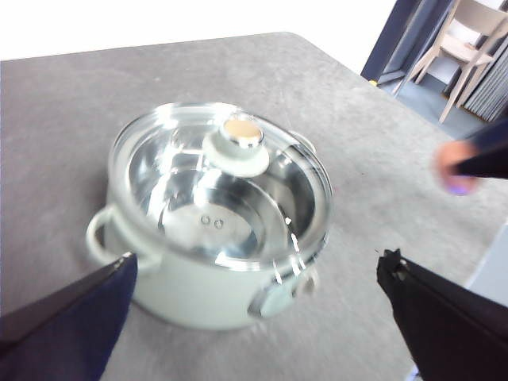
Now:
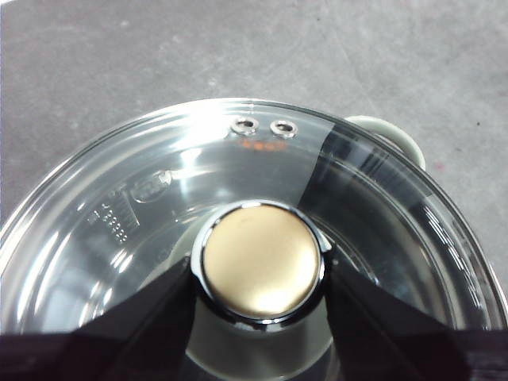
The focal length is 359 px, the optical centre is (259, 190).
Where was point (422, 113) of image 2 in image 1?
[330, 161]
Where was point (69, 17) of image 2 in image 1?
[122, 68]
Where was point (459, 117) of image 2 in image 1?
[352, 168]
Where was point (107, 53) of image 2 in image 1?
[145, 92]
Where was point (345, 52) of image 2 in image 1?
[290, 123]
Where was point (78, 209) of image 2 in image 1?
[154, 130]
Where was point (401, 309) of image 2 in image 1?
on the gripper
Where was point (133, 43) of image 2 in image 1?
[162, 90]
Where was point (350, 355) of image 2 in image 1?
on the gripper
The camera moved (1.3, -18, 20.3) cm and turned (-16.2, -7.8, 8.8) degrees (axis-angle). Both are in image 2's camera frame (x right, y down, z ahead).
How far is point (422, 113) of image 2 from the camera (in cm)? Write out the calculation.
Match in image 1: (330, 161)
Lens distortion: small
With the camera's turn undone = (330, 161) rotated by (16.2, 7.8, -8.8) degrees = (376, 34)
Shift in y = 34 - 113 = -79 px
Pixels from centre = 34 - 190 = -156 px
Depth = (focal length * move down - pixels from centre * move ahead) / shift = (359 * (-18) - (-156) * 20.3) / (-79) = (-6462 - (-3166.8)) / (-79) = -3295.2 / (-79) = 41.7 cm
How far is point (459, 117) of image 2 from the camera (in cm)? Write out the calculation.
Match in image 1: (352, 168)
Lens distortion: small
With the camera's turn undone = (352, 168) rotated by (16.2, 7.8, -8.8) degrees = (401, 38)
Shift in y = 38 - 117 = -79 px
Pixels from centre = 38 - 190 = -152 px
Depth = (focal length * move down - pixels from centre * move ahead) / shift = (359 * (-18) - (-152) * 20.3) / (-79) = (-6462 - (-3085.6)) / (-79) = -3376.4 / (-79) = 42.7 cm
